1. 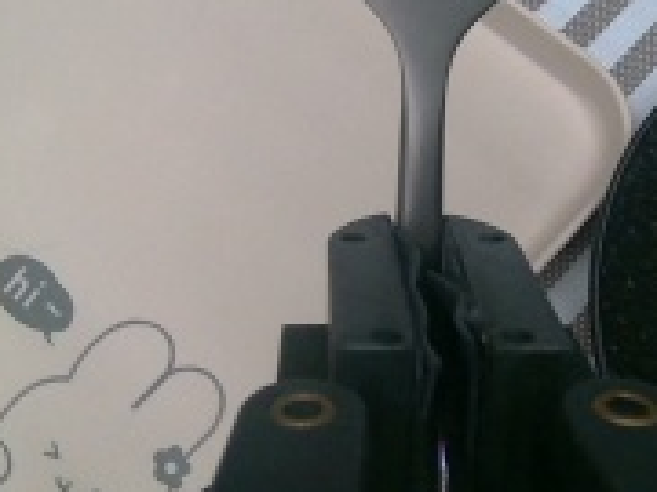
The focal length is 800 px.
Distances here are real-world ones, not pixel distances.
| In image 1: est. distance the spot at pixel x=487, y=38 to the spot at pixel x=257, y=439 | 23.7 centimeters |
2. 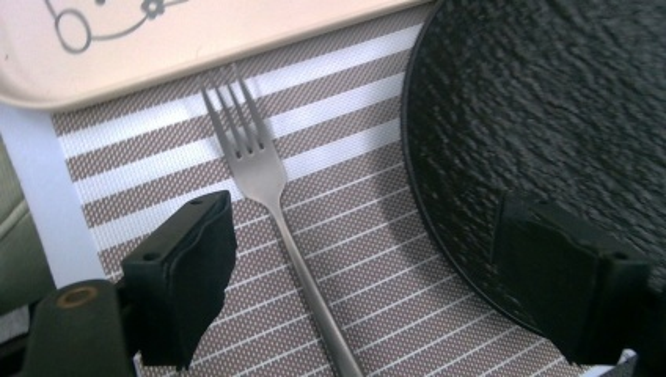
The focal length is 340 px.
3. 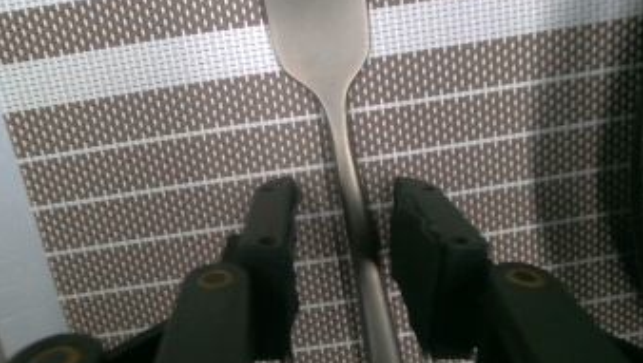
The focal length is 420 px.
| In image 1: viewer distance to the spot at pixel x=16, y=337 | 25.6 centimeters |
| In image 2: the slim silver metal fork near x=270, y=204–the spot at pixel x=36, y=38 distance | 13.1 centimeters |
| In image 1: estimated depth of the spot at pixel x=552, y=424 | 7.3 centimeters |
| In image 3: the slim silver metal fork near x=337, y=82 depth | 10.1 centimeters |
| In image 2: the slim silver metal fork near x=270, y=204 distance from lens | 16.6 centimeters |
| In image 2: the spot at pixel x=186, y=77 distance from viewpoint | 16.6 centimeters |
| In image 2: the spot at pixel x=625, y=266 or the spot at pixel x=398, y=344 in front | the spot at pixel x=625, y=266 |
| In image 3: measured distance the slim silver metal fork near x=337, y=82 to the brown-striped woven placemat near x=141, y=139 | 5.1 centimeters |
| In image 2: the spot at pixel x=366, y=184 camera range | 17.5 centimeters |
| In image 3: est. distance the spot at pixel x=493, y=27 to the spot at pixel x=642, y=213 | 5.4 centimeters |
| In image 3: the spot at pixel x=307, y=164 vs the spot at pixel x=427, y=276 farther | the spot at pixel x=307, y=164 |
